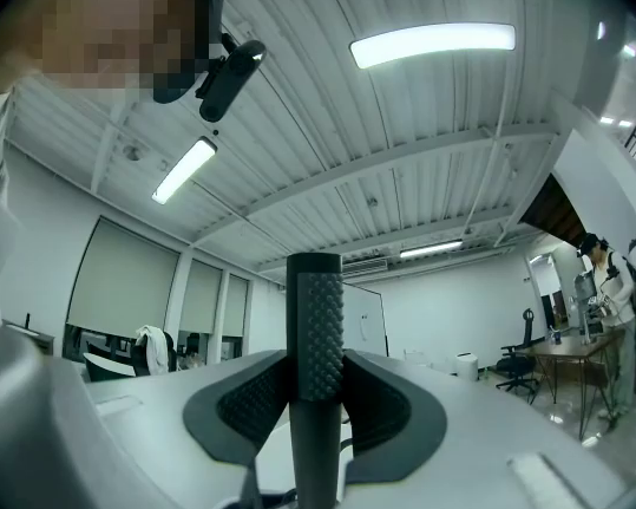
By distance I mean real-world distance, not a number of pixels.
As the crow flies, point [276, 144] to point [454, 356] is 4.96 metres.
Of point [454, 356] and point [276, 332], the more distant from the viewpoint is point [276, 332].
From point [177, 236] to point [307, 154] it is 2.67 metres.
The distance from the camera to point [407, 333] is 3.69 metres.
Comparing how far point [307, 154] and point [177, 236] are from the camera, the nearer is point [307, 154].
Point [405, 214] appears at a camera distance of 2.74 metres.
The distance from the camera to point [276, 144] is 1.69 metres.
